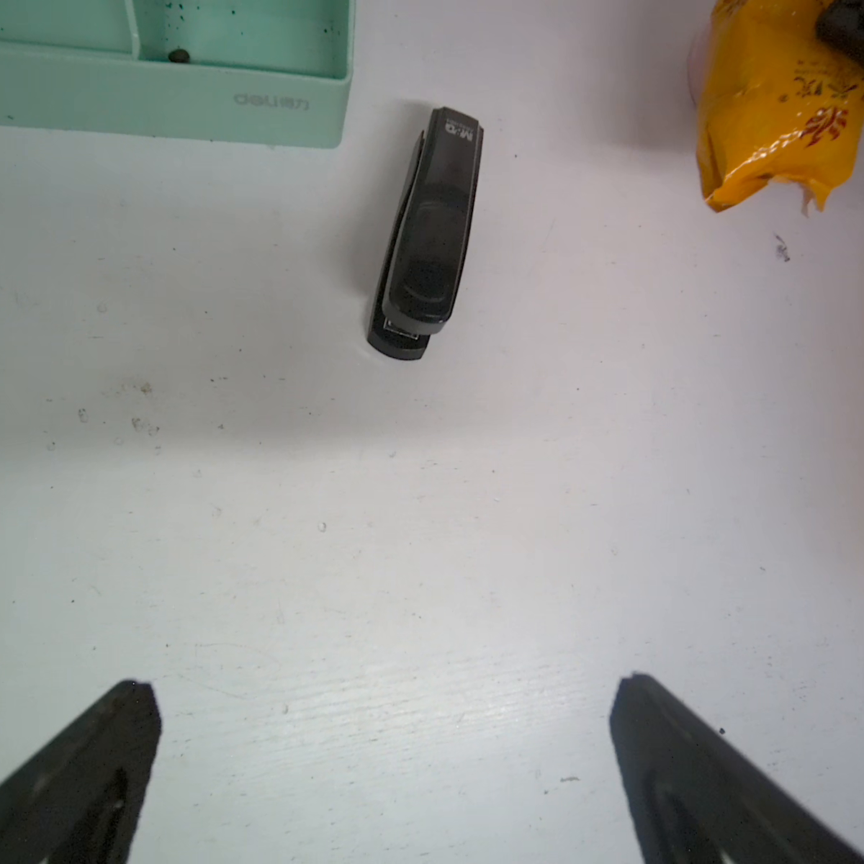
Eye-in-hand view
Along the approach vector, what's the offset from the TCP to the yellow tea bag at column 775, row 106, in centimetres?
14.2 cm.

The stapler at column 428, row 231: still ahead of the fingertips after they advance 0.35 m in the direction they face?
No.

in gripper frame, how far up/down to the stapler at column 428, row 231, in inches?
Up by 2.5 in.

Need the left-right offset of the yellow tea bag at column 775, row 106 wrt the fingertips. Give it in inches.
Right by 5.5 in.

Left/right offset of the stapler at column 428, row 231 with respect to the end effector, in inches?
Right by 0.6 in.

